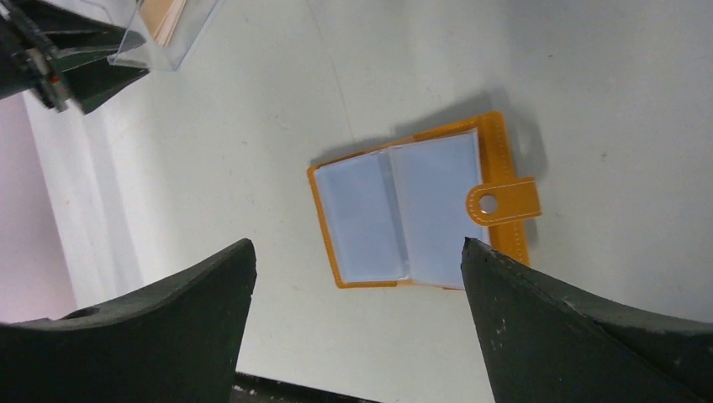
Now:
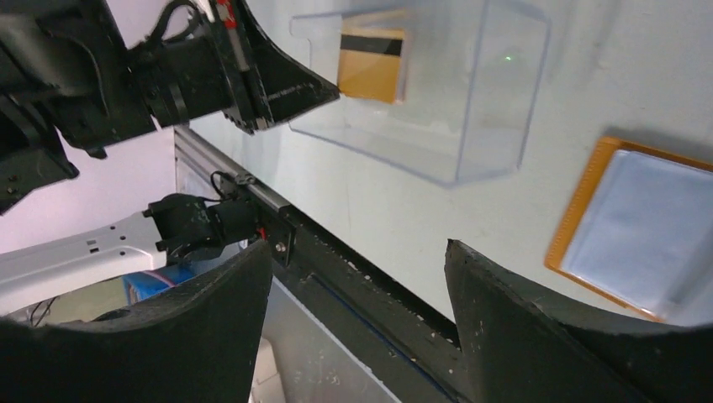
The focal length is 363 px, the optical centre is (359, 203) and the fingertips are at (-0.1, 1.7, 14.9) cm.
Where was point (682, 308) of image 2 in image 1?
[411, 261]
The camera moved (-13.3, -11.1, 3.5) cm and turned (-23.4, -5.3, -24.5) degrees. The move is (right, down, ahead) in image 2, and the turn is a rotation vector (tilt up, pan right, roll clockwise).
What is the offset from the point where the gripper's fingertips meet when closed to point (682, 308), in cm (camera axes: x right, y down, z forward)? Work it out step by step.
Match in image 1: (411, 261)
Lens distortion: small
Corrected for the turn = (411, 261) rotated by (23.4, 5.3, 24.5) degrees = (448, 139)
Disparity in x = 448 - 682 = -234 px
Pixels from centre = 448 - 359 = 89 px
Depth = (focal length × move right - pixels from centre × move ahead) / disparity = (363 × (-13.3) - 89 × 3.5) / (-234) = (-4827.9 - 311.5) / (-234) = -5139.4 / (-234) = 22.0 cm
Right of the camera ≈ 19.8 cm
Down from the camera ≈ 6.5 cm
From the fingertips = (right, down, depth) - fingertips = (19.8, 6.5, 22.0) - (-0.1, 1.7, 14.9) = (19.9, 4.8, 7.1) cm
Between the fingers? no
